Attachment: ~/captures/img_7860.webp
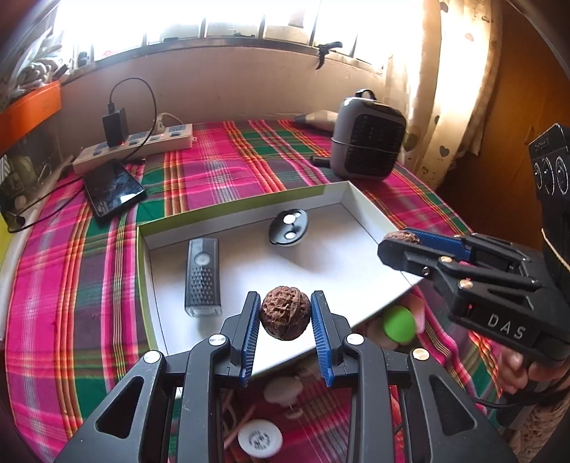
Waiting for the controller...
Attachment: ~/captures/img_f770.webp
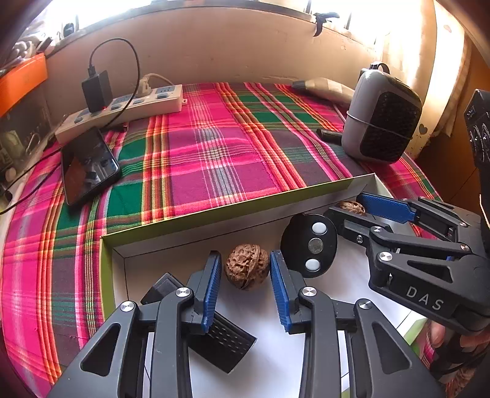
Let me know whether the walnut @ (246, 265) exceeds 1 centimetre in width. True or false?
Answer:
true
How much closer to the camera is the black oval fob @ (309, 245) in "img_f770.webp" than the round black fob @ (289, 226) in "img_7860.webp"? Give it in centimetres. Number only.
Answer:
8.9
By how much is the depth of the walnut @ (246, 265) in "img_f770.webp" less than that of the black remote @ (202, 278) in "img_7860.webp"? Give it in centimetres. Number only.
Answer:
4.9
